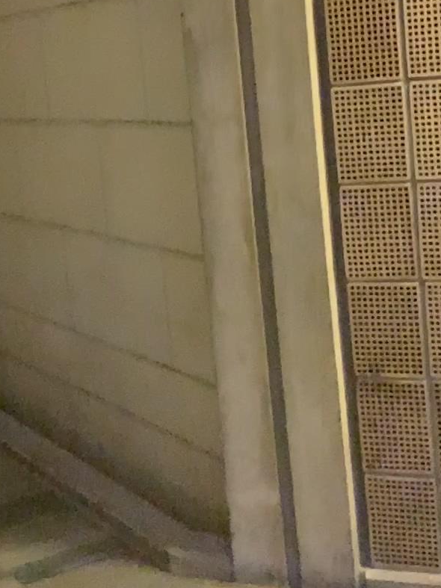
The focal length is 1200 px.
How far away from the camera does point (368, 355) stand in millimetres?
3113

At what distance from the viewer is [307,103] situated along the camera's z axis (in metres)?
2.99

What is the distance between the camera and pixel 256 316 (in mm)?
3169

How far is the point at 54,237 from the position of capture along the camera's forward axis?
4.45m

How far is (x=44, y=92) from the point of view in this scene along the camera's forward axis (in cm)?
431

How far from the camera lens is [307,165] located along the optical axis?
3.02m

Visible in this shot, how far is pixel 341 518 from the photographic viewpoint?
10.6 feet

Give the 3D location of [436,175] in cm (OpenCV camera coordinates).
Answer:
(53, -29, 296)

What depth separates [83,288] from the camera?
4316 mm

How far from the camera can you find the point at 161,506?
3992 mm
